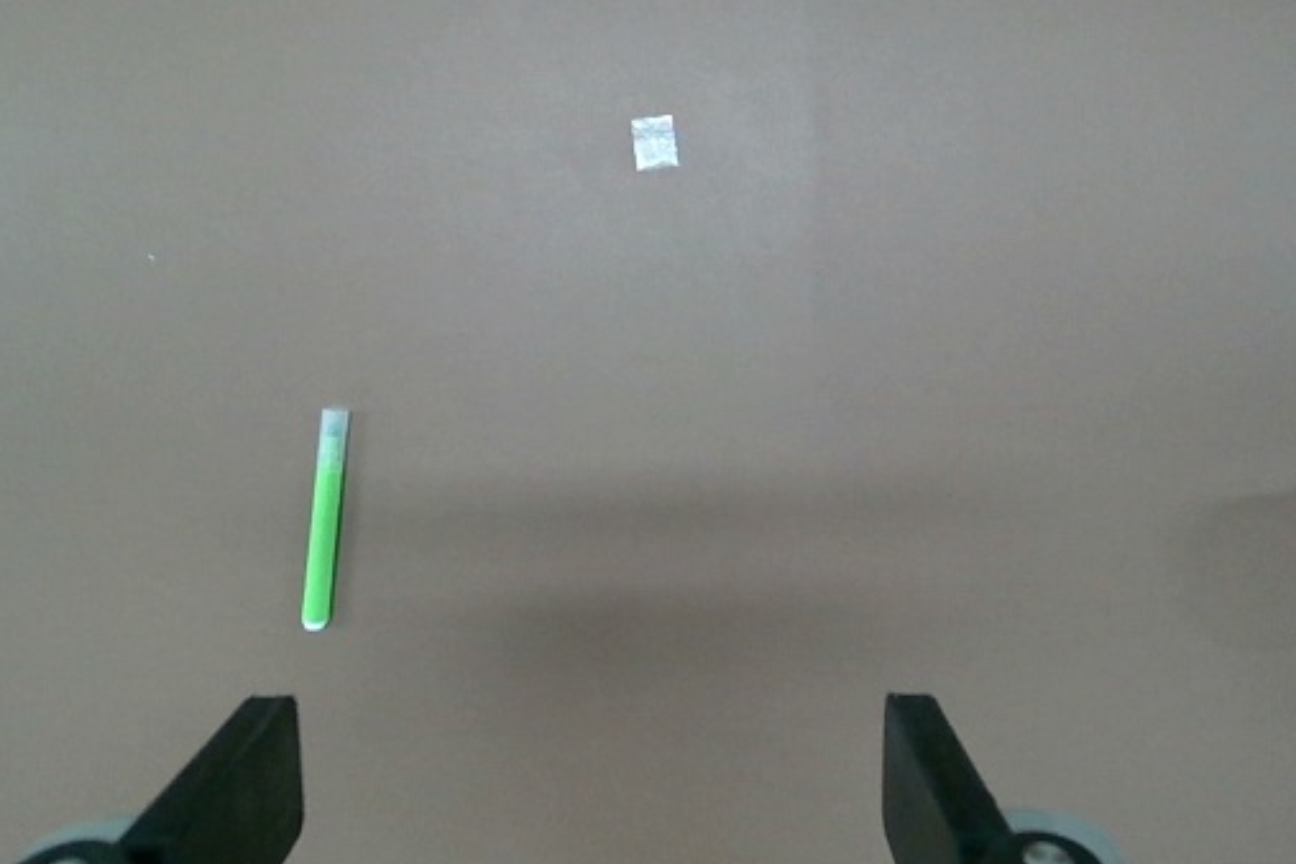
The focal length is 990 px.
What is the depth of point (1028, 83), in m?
0.566
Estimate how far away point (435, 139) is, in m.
0.577
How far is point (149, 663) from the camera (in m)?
0.598
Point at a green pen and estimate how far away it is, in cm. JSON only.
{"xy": [325, 517], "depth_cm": 58.4}
